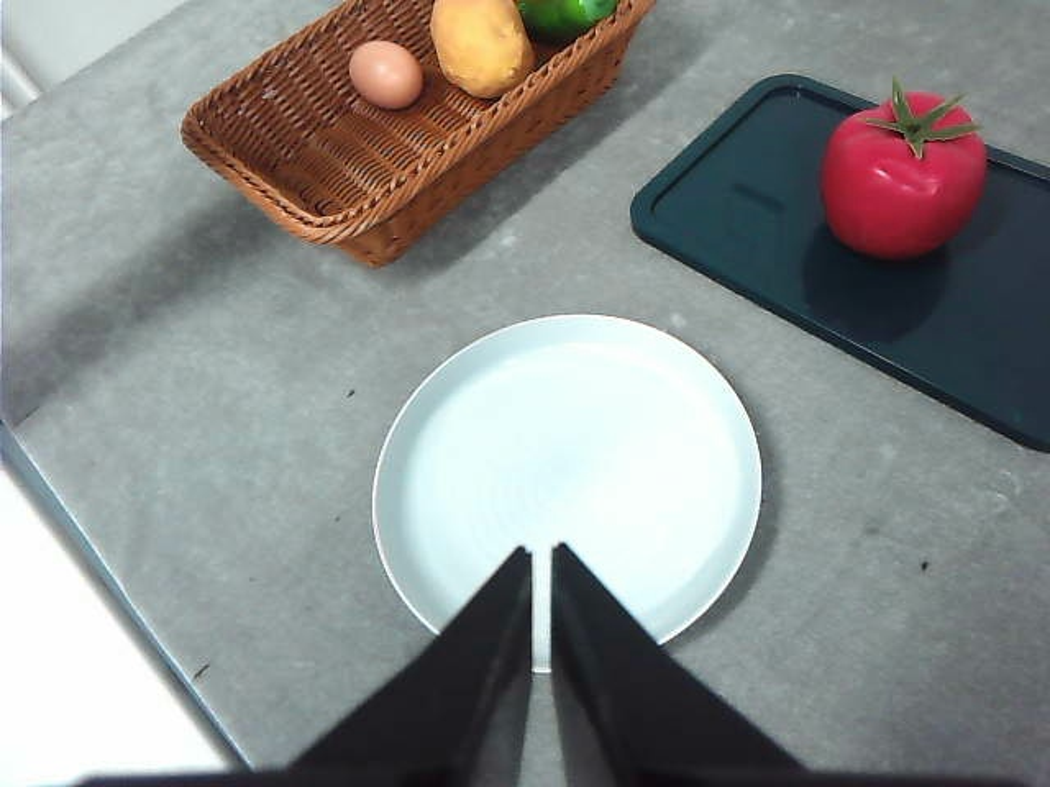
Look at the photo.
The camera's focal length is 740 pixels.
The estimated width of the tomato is 7.5cm.
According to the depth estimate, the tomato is 35.1cm from the camera.
